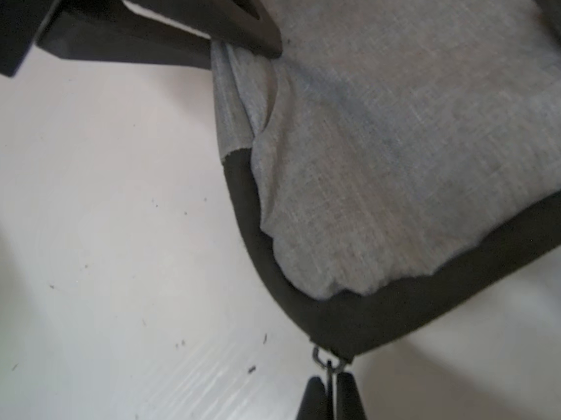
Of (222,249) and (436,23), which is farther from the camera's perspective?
(222,249)

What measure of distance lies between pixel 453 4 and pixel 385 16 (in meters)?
0.025

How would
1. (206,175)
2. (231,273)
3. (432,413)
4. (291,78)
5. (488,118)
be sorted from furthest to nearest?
1. (206,175)
2. (231,273)
3. (291,78)
4. (432,413)
5. (488,118)

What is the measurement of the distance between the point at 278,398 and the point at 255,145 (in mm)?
95

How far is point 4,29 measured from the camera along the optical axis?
0.332 feet

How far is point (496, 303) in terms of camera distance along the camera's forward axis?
123 mm

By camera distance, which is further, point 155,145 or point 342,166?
point 155,145

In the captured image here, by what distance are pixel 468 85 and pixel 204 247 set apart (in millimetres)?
132

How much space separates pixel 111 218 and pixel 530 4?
0.691ft

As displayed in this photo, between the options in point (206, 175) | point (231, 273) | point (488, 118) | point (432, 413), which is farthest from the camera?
point (206, 175)

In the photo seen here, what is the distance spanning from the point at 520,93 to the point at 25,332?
0.233 m

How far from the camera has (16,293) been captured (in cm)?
19.1

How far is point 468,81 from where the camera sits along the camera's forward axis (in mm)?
103

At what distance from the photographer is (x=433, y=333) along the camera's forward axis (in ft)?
0.413

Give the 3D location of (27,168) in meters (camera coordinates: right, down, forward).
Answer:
(-0.159, -0.025, 0.230)

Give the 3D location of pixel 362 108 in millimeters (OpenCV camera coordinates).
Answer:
(31, -35, 120)

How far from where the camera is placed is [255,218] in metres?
0.126

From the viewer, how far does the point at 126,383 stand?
0.507 feet

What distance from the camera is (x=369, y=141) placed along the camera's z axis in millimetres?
120

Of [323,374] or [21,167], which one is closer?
[323,374]

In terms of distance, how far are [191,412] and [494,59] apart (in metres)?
0.168

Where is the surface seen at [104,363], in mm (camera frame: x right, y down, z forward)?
(-79, 66, 161)

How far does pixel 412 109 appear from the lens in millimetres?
109
